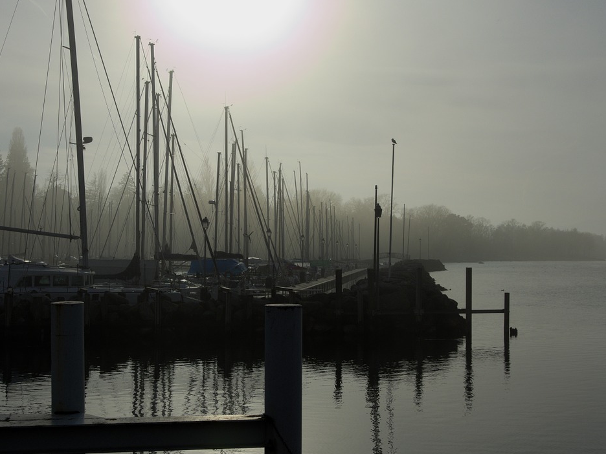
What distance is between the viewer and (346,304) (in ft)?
117

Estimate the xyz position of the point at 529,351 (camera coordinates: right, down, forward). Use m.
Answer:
(11.71, 6.44, 33.95)

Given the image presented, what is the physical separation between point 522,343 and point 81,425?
35.4 m

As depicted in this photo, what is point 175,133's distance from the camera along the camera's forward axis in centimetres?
4456

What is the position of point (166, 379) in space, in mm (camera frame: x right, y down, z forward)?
(-5209, 5821, 24624)

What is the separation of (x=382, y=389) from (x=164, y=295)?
47.2 feet

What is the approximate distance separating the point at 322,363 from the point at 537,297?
52.8 metres

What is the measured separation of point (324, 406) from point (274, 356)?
17.3 metres

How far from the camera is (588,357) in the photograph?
31.9m

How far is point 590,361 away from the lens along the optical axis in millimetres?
30706

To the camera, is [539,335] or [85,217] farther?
[539,335]

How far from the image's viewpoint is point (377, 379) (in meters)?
25.9

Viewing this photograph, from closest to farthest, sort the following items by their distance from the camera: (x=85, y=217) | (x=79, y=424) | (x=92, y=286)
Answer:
(x=79, y=424)
(x=85, y=217)
(x=92, y=286)

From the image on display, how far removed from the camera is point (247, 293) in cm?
3787

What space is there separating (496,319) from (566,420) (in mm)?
31913

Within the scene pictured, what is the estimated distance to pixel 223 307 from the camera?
3403 centimetres

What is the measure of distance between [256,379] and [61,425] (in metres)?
20.4

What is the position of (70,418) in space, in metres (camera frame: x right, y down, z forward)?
(-1.87, 1.54, 5.19)

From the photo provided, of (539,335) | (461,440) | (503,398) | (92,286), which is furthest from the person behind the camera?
(539,335)

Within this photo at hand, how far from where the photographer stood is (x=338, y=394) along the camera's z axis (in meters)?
23.1

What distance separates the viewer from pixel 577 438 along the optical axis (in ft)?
57.4

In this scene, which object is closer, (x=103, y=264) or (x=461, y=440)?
(x=461, y=440)

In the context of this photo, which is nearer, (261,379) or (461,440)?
(461,440)
